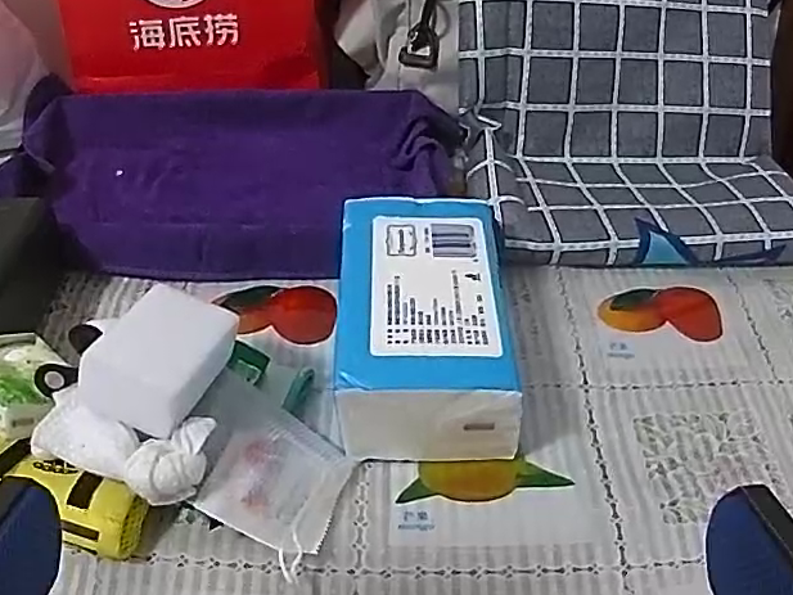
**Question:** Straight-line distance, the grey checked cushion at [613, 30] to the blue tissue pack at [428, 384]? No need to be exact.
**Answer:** The actual distance between the grey checked cushion at [613, 30] and the blue tissue pack at [428, 384] is close to 36 cm.

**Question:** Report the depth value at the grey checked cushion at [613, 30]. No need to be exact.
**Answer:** In this image, the depth of the grey checked cushion at [613, 30] is roughly 59 cm.

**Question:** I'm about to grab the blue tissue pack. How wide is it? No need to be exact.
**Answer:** The estimated width of the blue tissue pack is 9 cm.

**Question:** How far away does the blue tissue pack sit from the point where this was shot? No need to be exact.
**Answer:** The blue tissue pack is at a depth of 36 cm.

